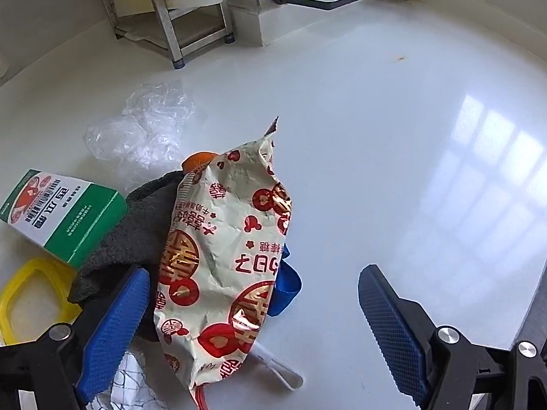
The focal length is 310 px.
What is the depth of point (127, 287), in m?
0.096
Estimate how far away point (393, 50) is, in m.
0.280
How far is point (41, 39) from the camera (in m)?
0.342
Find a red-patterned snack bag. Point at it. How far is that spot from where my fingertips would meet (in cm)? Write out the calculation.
Where the fingertips would meet: at (255, 280), depth ≈ 12.9 cm
Red-patterned snack bag: at (221, 257), depth ≈ 11.2 cm
Ahead = object depth - fingertip depth = 11.2 - 12.9 = -1.7 cm
Right of the fingertips ≈ -1.3 cm
Down from the fingertips ≈ -1.4 cm
Total distance = √(ahead² + right² + down²) = √((-1.7)² + (-1.3)² + (-1.4)²) = 2.6 cm
